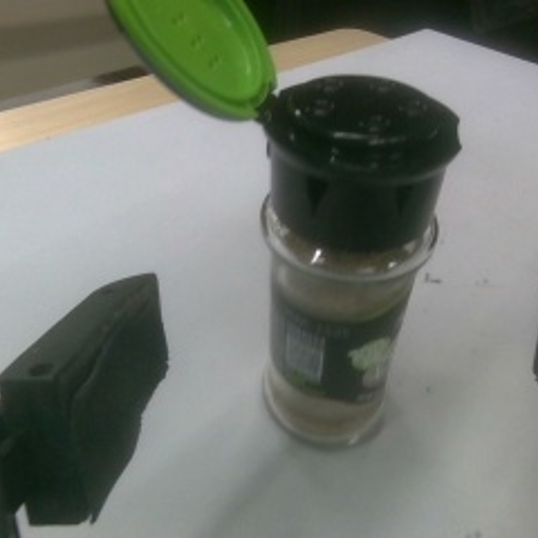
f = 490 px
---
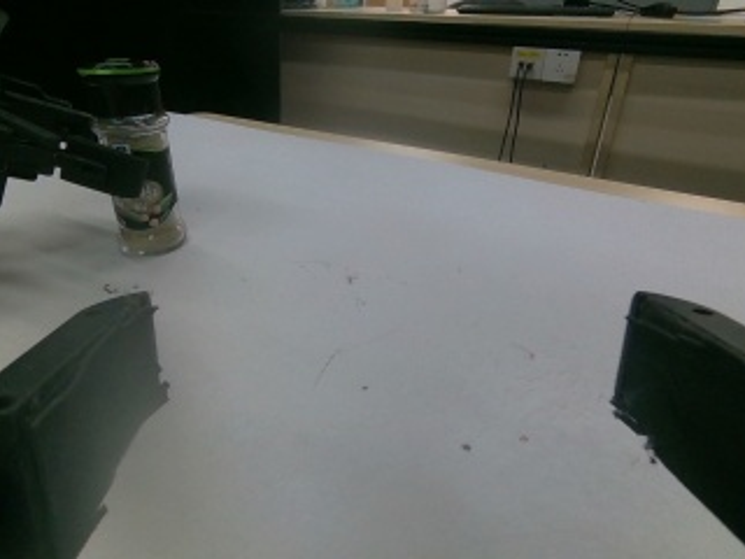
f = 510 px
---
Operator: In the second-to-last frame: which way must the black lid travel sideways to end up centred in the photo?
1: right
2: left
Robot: 2
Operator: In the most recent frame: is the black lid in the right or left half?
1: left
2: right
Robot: 1
